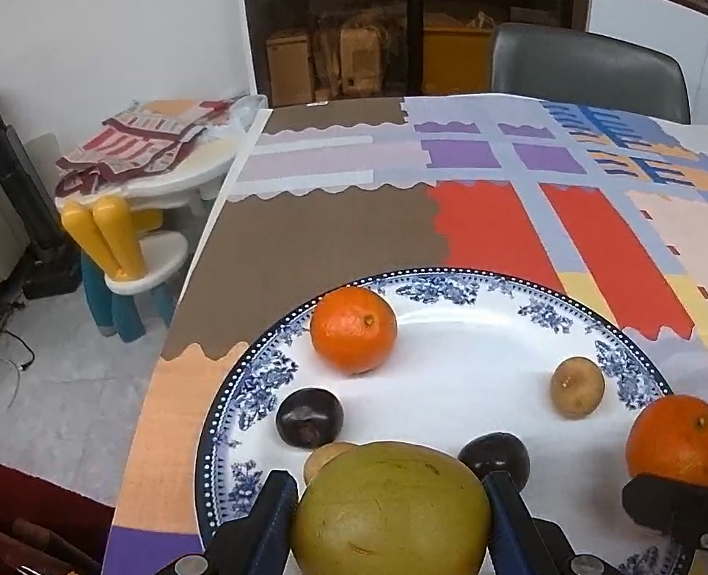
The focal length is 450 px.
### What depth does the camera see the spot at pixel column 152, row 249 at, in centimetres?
118.5cm

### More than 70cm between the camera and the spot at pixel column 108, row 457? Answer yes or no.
Yes

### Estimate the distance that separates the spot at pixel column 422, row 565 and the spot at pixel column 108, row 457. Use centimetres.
117.2cm

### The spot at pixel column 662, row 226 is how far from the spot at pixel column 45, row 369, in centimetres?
162.6cm

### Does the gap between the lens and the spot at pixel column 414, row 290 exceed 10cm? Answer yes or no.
Yes

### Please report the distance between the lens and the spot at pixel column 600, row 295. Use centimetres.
25.1cm

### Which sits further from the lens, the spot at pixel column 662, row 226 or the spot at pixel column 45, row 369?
The spot at pixel column 45, row 369

